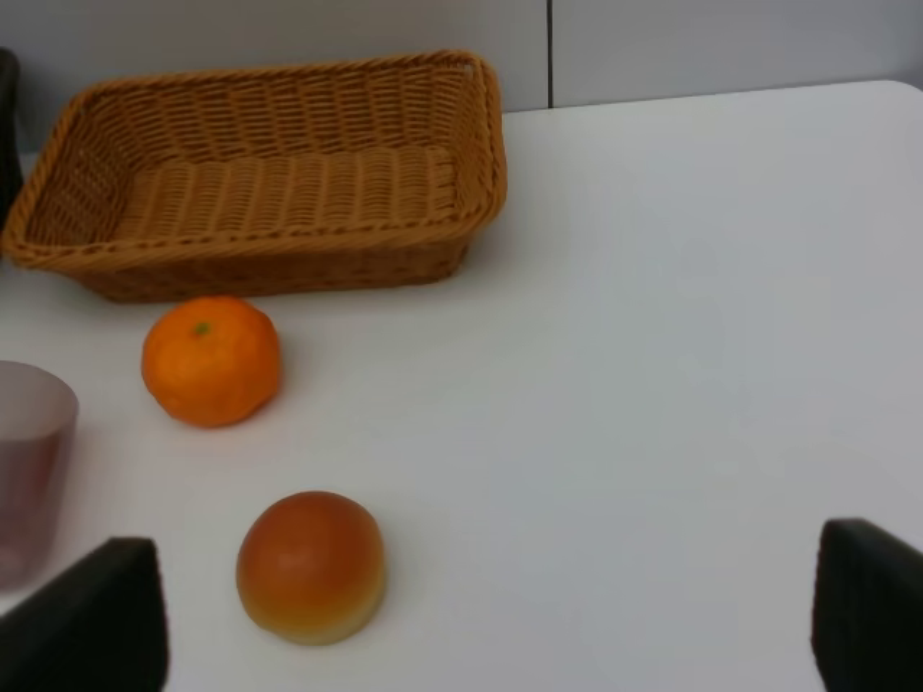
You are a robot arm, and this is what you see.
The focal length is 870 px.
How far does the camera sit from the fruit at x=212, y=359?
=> 43.7 centimeters
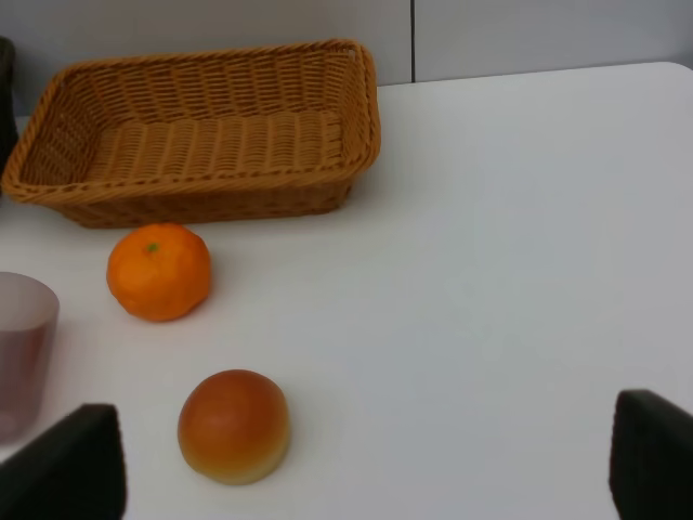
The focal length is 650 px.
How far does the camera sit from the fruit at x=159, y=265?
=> 43.9 centimeters
